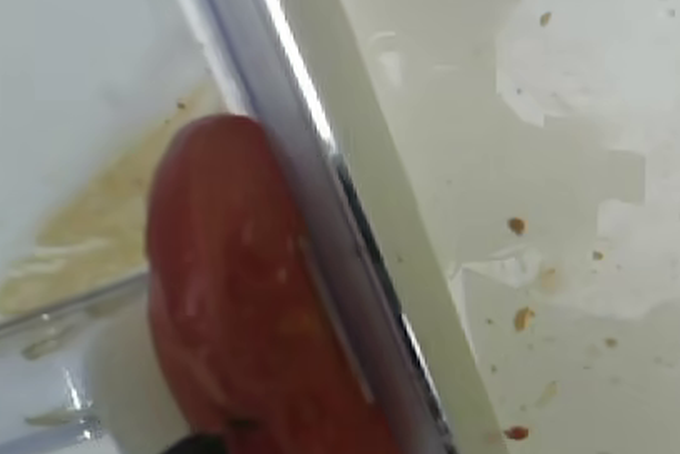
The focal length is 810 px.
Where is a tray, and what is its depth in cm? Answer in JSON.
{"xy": [595, 274], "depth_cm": 19.5}
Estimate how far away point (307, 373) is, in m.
0.150
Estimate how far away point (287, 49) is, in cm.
17.8
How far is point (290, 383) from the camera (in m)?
0.145
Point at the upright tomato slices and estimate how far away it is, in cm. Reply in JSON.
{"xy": [262, 374], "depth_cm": 14.0}
